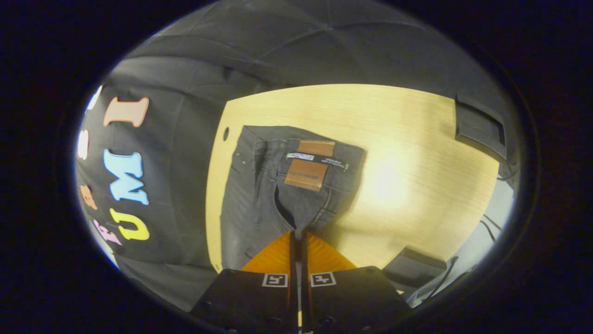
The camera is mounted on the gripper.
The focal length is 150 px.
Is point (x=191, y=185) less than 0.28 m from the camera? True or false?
false
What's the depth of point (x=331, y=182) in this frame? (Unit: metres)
About 0.161 m from the camera.
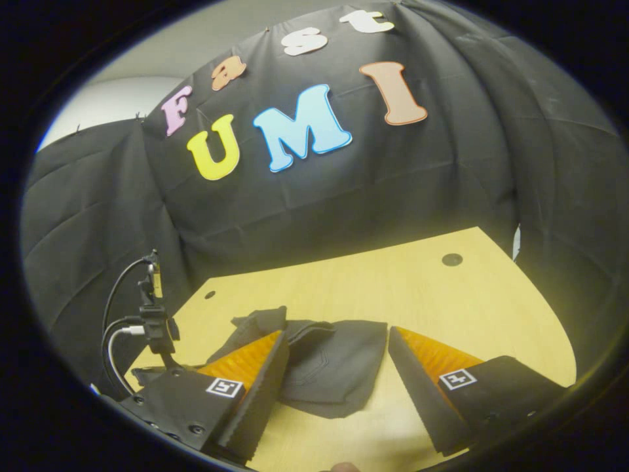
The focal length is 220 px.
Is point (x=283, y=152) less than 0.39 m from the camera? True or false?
false
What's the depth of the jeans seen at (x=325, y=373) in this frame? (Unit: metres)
About 0.290 m from the camera.
